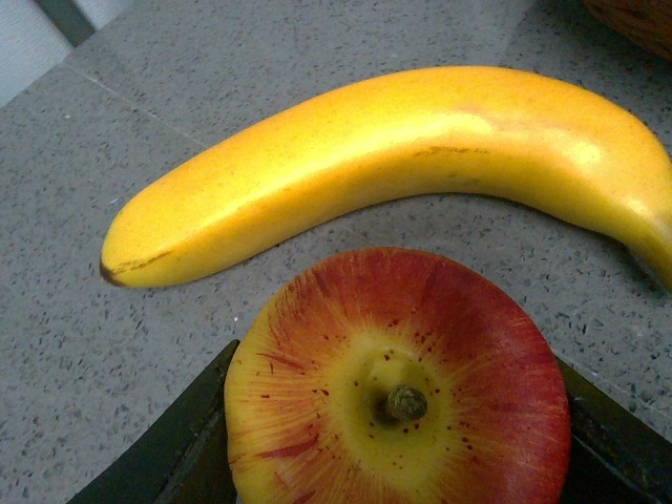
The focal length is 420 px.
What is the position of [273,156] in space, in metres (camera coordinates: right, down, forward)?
(-0.020, -0.032, 0.135)

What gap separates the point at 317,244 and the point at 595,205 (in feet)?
0.301

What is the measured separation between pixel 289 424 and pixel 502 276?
98 mm

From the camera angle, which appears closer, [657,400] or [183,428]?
[183,428]

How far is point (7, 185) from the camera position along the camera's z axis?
0.213 metres

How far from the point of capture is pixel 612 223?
0.397 ft

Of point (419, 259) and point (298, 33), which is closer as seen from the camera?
point (419, 259)

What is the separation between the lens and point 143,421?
14.0 centimetres

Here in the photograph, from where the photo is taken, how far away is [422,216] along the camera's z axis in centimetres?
15.5

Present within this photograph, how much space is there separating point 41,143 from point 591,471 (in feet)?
0.896

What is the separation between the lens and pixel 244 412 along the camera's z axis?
0.069 m

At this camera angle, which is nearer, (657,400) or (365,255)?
(365,255)

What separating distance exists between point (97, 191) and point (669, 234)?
22.3 cm

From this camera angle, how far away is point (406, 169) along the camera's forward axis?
0.440ft

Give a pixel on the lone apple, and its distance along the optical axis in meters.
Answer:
[399,389], 0.068 meters

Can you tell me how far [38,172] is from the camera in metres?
0.213

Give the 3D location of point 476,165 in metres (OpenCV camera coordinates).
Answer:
(0.044, -0.029, 0.131)

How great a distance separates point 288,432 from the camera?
67 millimetres
